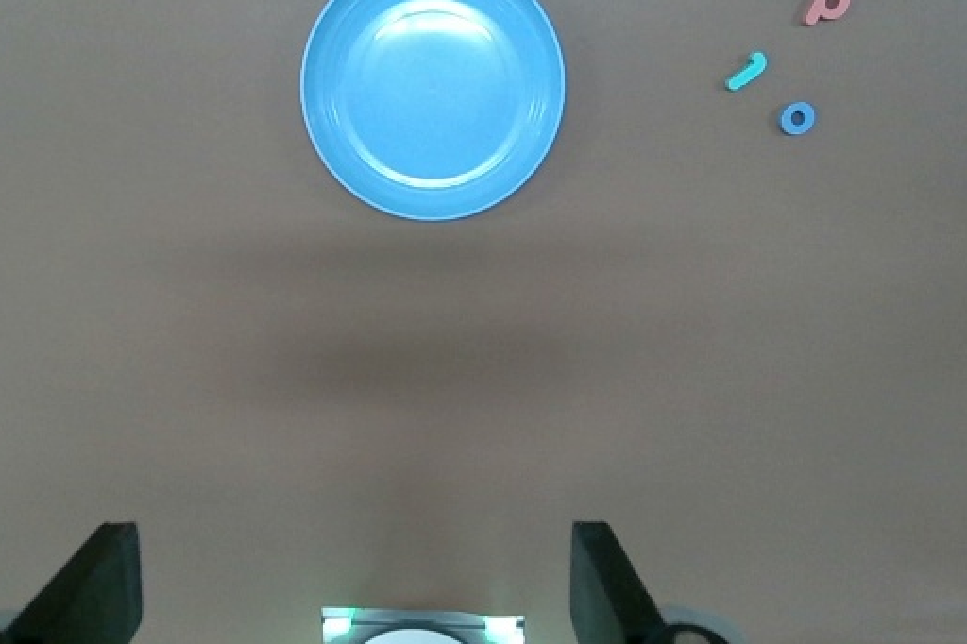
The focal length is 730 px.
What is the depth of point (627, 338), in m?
0.62
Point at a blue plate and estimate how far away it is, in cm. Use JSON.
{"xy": [435, 84], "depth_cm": 56.4}
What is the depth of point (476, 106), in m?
0.57
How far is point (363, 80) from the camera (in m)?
0.56
